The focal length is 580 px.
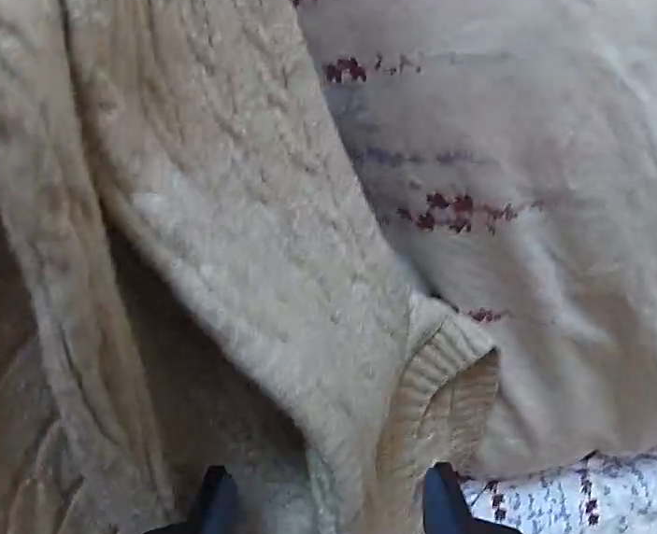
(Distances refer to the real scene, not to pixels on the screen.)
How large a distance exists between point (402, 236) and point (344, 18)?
0.308ft

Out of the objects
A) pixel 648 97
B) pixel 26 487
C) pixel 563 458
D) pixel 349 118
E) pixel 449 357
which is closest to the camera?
pixel 26 487

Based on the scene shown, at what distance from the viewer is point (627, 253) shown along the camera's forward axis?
197 mm

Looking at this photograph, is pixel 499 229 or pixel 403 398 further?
pixel 403 398

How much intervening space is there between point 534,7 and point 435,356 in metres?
0.15

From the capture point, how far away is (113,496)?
3.82 inches

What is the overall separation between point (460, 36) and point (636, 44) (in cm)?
5.6

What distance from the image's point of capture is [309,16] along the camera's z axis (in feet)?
0.61

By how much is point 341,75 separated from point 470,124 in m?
0.05

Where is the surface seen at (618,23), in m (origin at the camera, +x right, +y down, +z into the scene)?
(0.088, -0.078, 0.150)

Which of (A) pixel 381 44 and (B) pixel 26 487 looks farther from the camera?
(A) pixel 381 44

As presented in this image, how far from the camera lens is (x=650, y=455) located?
35.0 centimetres

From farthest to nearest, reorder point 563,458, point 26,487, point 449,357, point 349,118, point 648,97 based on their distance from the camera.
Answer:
point 563,458
point 449,357
point 349,118
point 648,97
point 26,487

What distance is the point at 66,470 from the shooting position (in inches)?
3.79

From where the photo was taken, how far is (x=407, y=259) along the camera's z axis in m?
0.24

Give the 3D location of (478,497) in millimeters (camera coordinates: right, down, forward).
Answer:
(101, 152, 353)

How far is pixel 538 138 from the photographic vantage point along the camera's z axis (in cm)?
17.9

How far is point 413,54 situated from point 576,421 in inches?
8.34

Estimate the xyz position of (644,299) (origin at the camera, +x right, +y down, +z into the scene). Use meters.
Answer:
(0.128, 0.010, 0.208)

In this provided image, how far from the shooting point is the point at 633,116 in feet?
0.54

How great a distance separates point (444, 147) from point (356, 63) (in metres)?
0.04

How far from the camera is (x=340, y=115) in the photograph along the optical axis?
0.684ft

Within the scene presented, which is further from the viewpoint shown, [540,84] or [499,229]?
[499,229]
